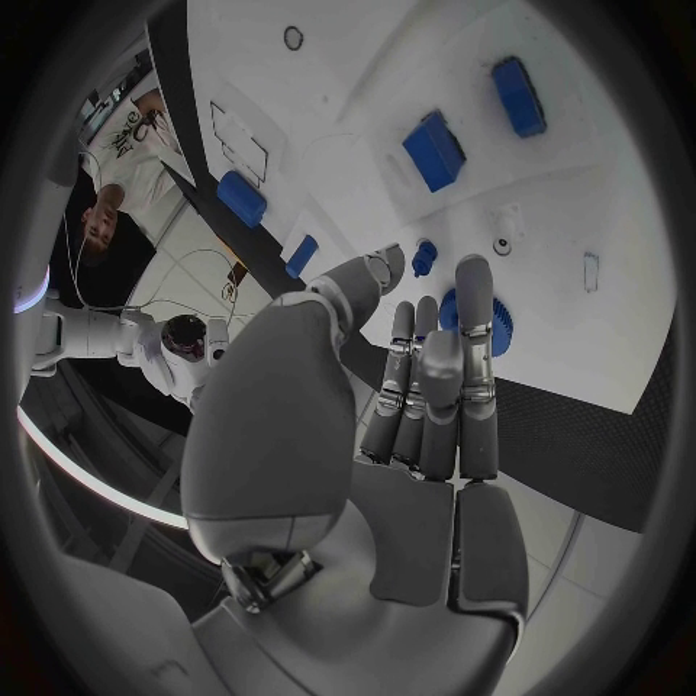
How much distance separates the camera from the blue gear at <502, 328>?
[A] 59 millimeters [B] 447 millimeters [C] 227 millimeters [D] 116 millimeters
[D]
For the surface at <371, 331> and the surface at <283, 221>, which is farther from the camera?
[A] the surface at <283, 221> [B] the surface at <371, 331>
[B]
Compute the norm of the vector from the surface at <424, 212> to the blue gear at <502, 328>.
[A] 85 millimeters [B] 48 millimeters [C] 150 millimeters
[A]
